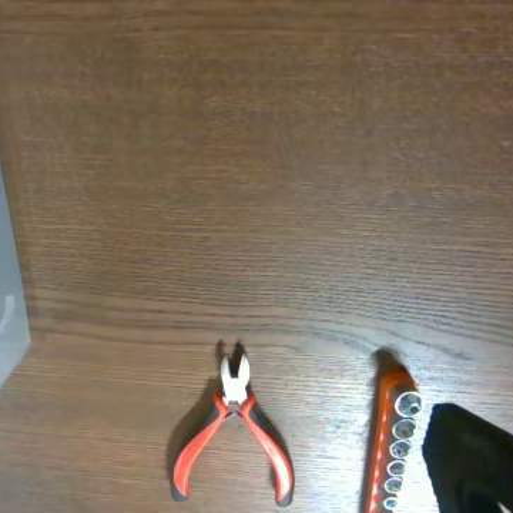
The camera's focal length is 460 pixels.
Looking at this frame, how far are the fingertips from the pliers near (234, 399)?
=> around 18.7 cm
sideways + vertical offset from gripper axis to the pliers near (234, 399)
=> right: 2.0 cm; down: 12.0 cm
